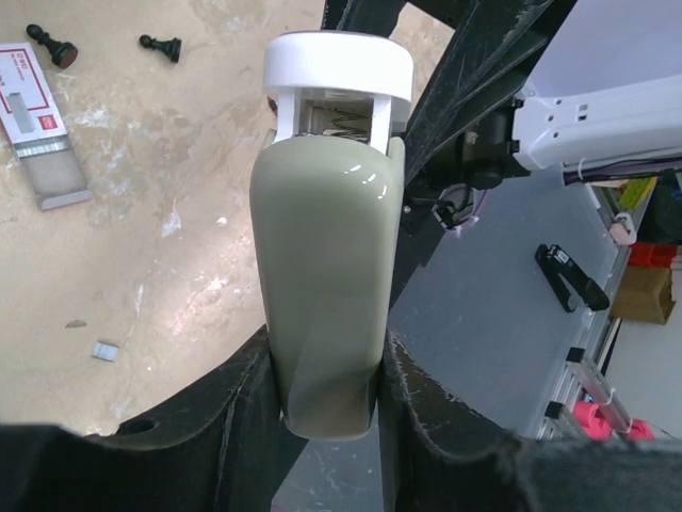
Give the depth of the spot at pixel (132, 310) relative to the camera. Around 392 mm.
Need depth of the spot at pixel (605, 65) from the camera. Around 667 mm.
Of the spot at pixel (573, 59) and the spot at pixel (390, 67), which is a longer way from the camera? The spot at pixel (573, 59).
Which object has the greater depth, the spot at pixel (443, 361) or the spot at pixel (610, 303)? The spot at pixel (610, 303).
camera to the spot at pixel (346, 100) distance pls Around 97 mm.
